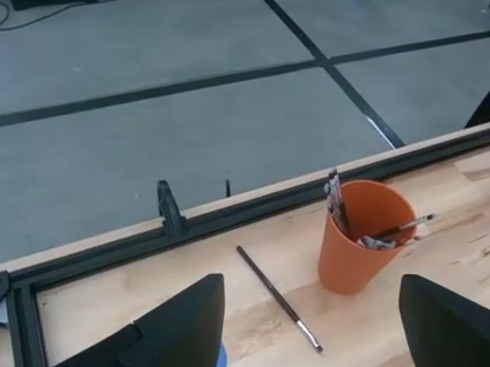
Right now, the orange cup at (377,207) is 11.6 inches from the gripper tips.
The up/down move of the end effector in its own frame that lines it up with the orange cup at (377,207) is 2.7 inches down.
